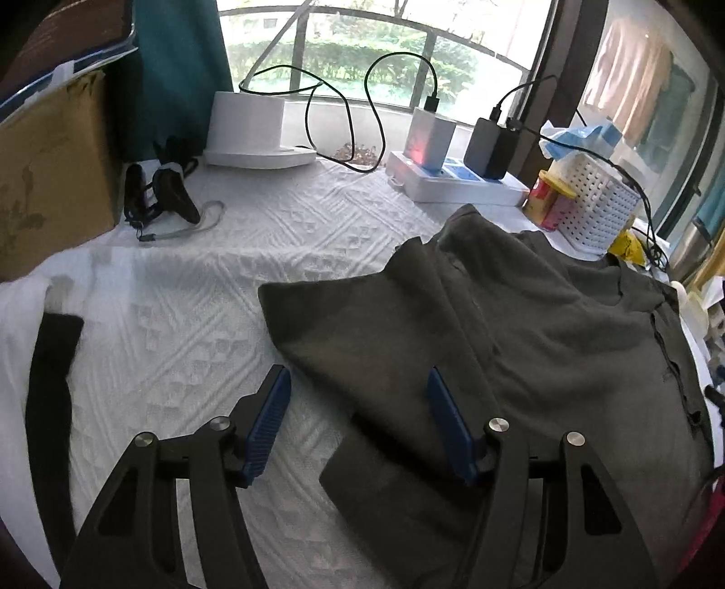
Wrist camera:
Please compare pixel 467,102 and pixel 561,235 and say which is nearer to the camera. Tell me briefly. Pixel 561,235 is closer to the camera.
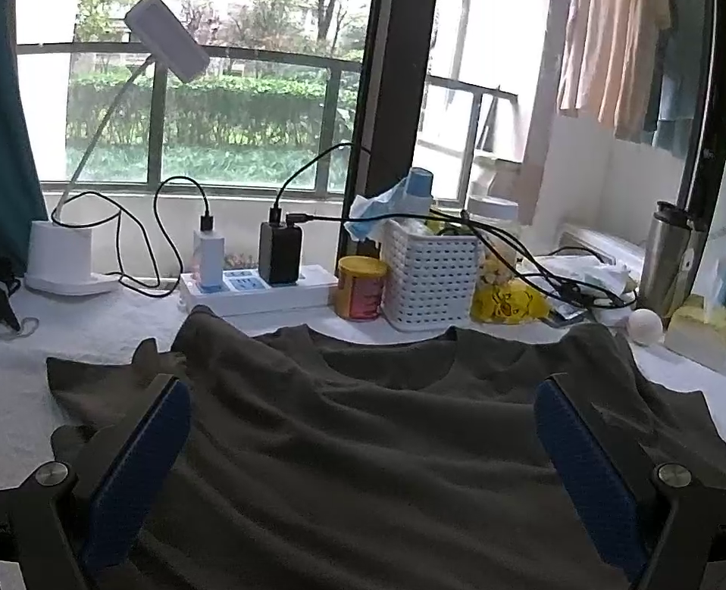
Please compare pixel 551,136 and pixel 704,170 and say which is nearer to the camera. Tell me briefly. Pixel 704,170 is closer to the camera.
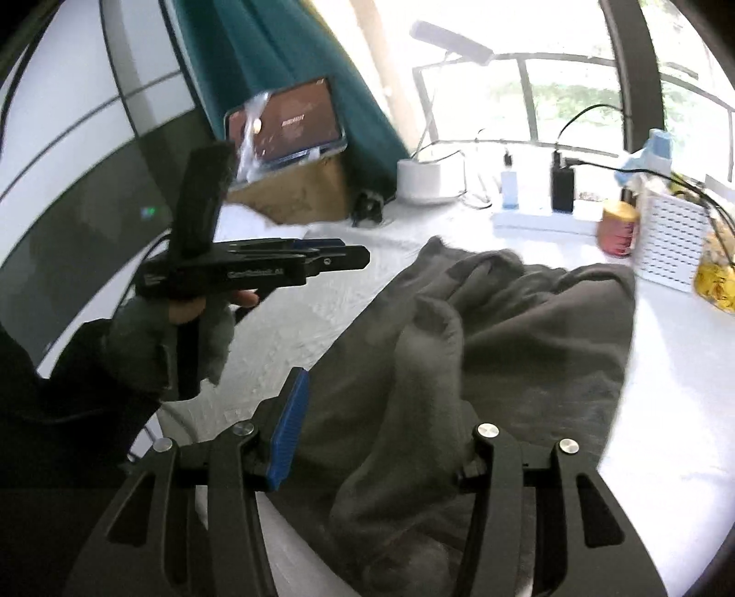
Please compare pixel 370,170 and pixel 493,109 and say which is nearer to the camera. Tell me briefly. Pixel 370,170 is closer to the camera.
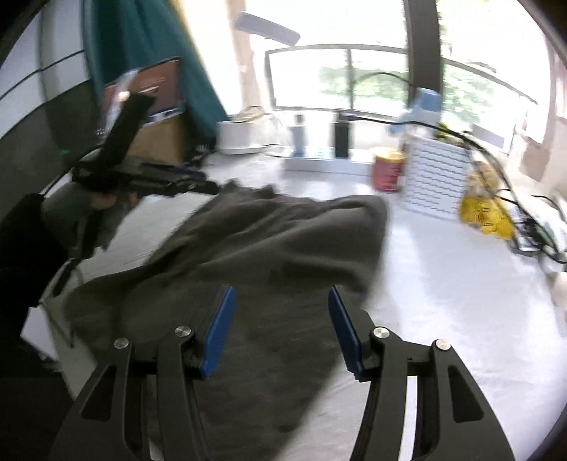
Please compare pixel 450,162 and pixel 265,197 and say which is nearer to the camera. Tell me briefly. Pixel 450,162 is closer to the camera.
